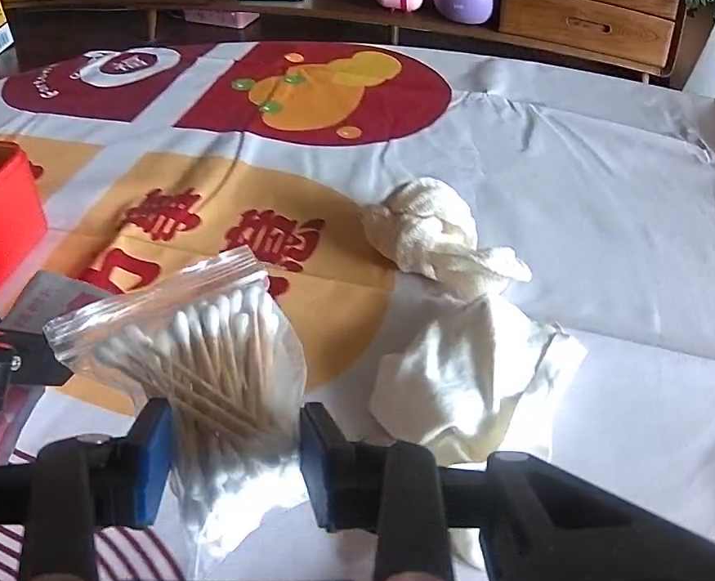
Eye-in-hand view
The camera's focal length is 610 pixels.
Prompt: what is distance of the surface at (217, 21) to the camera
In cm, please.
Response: About 187.5 cm.

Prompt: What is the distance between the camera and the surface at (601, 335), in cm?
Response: It's roughly 32.6 cm from the lens.

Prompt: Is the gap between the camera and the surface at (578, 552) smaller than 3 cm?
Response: No

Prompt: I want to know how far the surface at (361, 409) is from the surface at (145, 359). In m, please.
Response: 0.146 m

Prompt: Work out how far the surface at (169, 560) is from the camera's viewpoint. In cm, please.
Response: Close to 22.1 cm.

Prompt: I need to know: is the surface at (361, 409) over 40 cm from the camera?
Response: No

